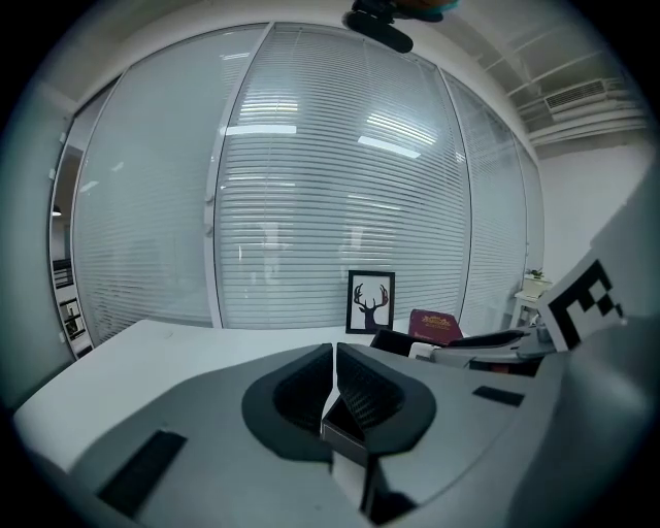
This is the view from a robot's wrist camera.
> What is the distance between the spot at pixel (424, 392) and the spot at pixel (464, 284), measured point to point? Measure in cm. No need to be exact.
92 cm
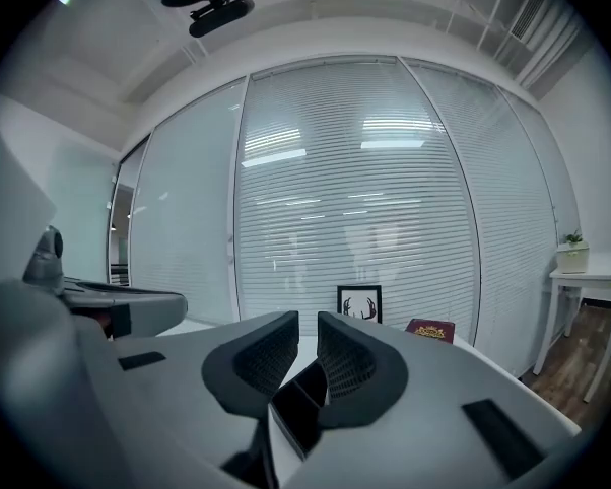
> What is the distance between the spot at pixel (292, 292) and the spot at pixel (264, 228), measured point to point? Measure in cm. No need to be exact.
30 cm
